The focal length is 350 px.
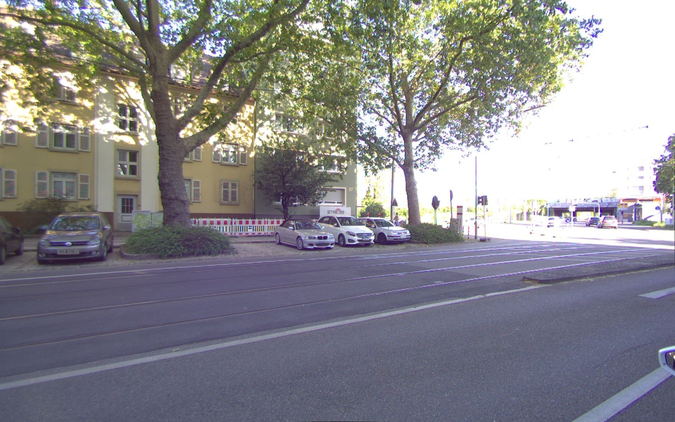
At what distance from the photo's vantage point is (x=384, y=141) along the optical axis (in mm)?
20844

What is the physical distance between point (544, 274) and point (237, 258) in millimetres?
8630

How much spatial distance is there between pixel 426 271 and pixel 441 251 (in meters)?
4.99

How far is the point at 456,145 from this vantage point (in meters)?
26.5

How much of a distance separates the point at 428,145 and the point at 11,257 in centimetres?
2371

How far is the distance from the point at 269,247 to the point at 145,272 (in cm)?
742

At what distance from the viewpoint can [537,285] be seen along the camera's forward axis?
7.22 m

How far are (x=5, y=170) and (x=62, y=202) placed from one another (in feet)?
11.0

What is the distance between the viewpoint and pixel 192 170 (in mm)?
25574

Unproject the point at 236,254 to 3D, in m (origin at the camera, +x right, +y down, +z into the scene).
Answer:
(-4.06, 1.52, 13.49)

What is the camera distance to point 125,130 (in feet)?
75.8

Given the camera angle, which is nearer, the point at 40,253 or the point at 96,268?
the point at 96,268

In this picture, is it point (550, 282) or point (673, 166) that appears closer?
point (550, 282)

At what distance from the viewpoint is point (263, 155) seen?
2813cm

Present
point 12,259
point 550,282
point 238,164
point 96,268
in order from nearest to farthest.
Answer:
1. point 550,282
2. point 96,268
3. point 12,259
4. point 238,164

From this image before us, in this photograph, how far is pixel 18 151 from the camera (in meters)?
20.3

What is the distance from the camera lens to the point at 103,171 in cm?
2241

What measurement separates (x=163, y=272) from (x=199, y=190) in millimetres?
18837

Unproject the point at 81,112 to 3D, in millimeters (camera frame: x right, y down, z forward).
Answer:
(-16419, -6186, 21959)

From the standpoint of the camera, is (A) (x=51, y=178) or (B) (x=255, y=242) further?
(A) (x=51, y=178)

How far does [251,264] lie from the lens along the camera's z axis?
9.86 meters

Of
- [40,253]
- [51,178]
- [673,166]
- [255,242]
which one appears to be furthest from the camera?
[673,166]

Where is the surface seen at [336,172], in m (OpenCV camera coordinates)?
(-0.24, -3.24, 28.06)
